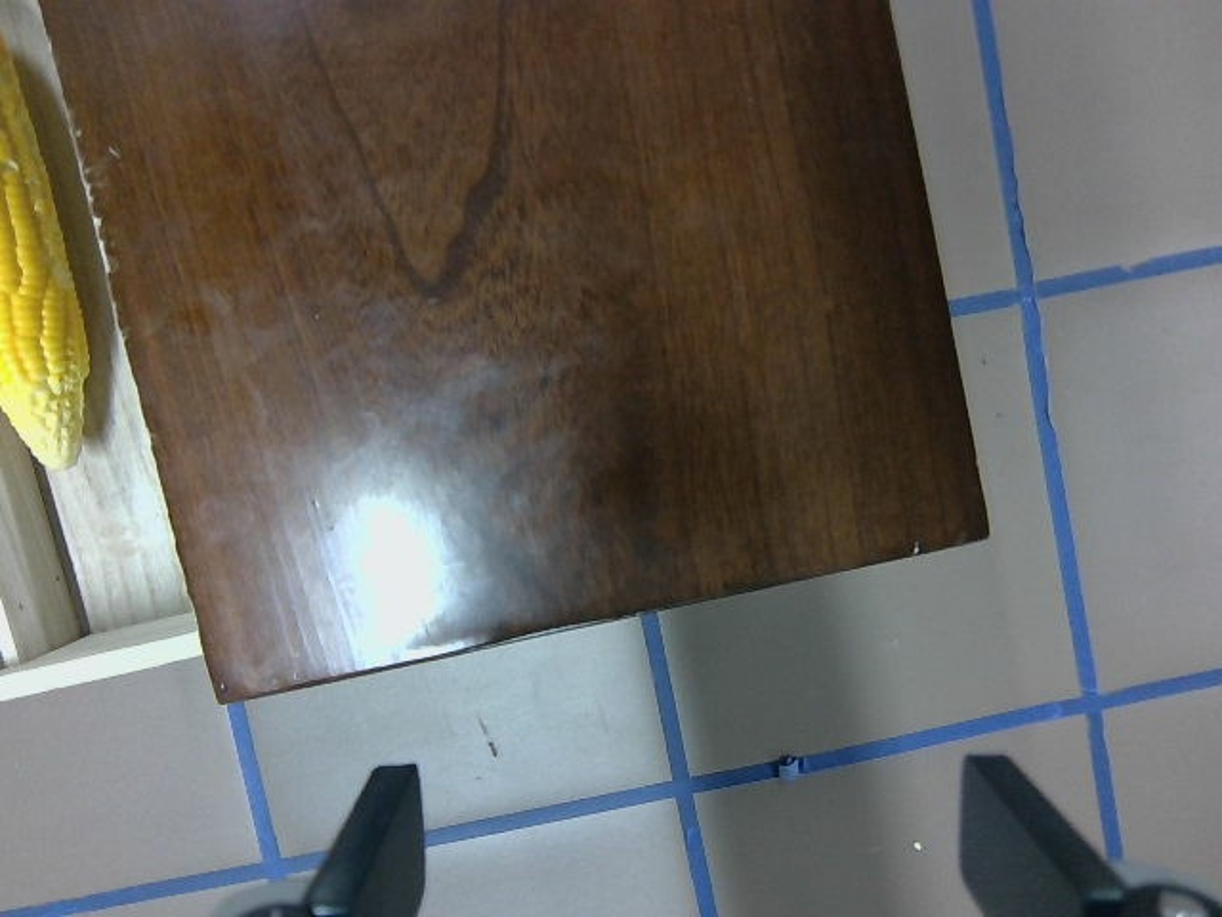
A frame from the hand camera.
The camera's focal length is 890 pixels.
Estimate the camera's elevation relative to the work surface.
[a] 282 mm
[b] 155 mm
[a]
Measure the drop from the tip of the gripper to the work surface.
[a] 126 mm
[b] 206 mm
[a]
